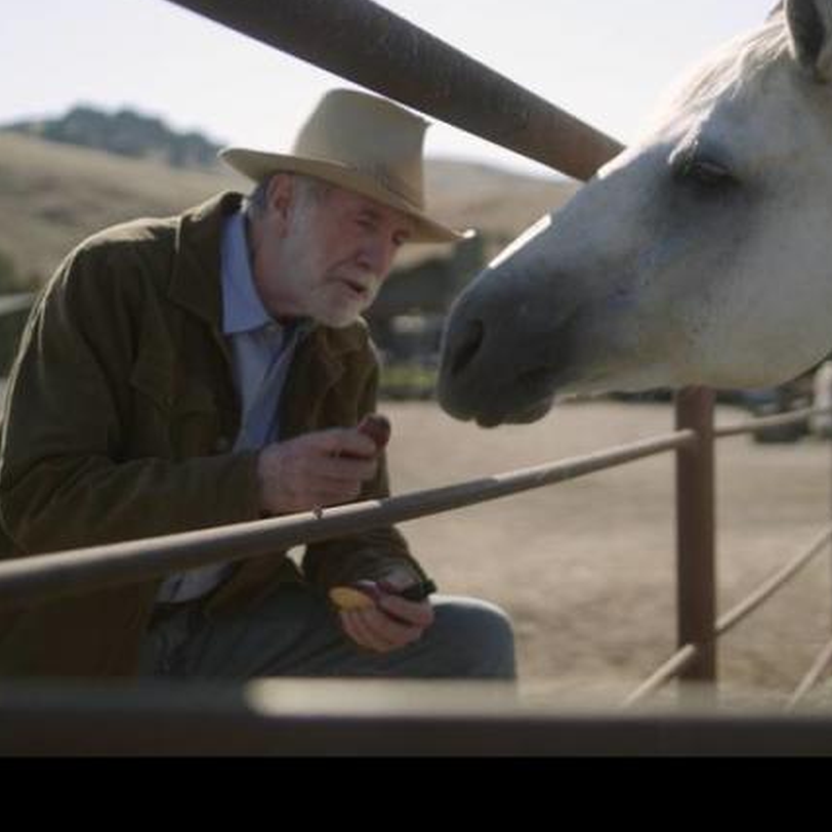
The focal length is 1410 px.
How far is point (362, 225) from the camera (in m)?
1.979
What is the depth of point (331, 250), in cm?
194.7
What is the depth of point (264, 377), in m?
1.917
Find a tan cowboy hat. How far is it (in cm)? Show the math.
Pixel: (358, 157)
Endpoints: (225, 149), (471, 233)
Size in the image = sqrt((471 - 225)**2 + (233 - 149)**2) = 260 px
Actual size ~ 36.6 cm
Distance = focal length * actual size / size in the image = 1410 * 36.6 / 260 = 198.5 cm
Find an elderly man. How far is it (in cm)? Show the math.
Pixel: (217, 436)
Endpoints: (124, 670), (352, 96)
Size in the image = sqrt((352 - 124)**2 + (670 - 96)**2) = 618 px
Actual size ~ 79.9 cm
Distance = focal length * actual size / size in the image = 1410 * 79.9 / 618 = 182.3 cm
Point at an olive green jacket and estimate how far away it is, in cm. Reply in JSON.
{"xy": [137, 448], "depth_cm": 173.4}
